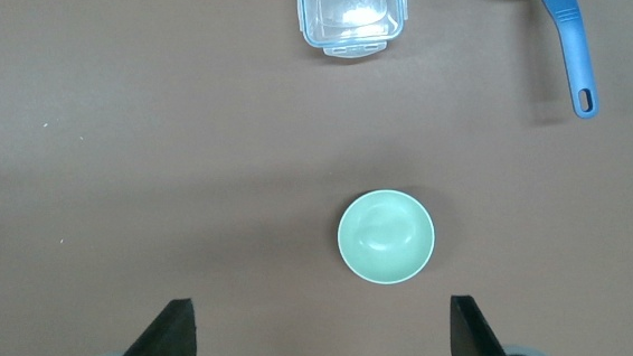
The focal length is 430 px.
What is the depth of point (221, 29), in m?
0.63
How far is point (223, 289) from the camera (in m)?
0.67
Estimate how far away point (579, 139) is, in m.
0.63
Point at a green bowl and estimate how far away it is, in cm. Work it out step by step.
Pixel: (387, 235)
Opposite edges: (352, 203), (420, 270)
Size in the image = sqrt((420 - 352)**2 + (270 - 203)**2) = 95 px
Real size ~ 13.5 cm
Distance = focal length * real size / size in the image = 430 * 13.5 / 95 = 61.1 cm
